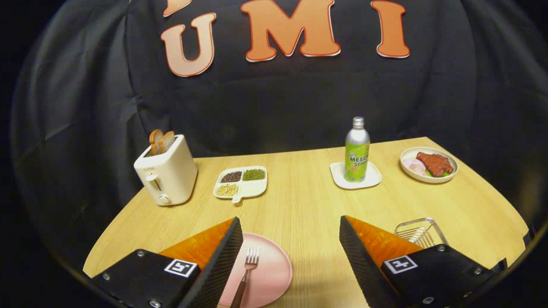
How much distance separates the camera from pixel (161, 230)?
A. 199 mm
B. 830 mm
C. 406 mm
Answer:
C
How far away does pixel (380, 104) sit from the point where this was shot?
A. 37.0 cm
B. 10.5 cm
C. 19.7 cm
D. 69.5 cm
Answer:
D
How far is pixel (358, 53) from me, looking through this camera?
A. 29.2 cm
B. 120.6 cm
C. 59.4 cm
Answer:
C
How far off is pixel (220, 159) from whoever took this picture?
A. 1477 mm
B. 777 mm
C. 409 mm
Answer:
B
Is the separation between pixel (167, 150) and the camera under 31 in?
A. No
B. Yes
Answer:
B
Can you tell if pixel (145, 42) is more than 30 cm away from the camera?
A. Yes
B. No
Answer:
A
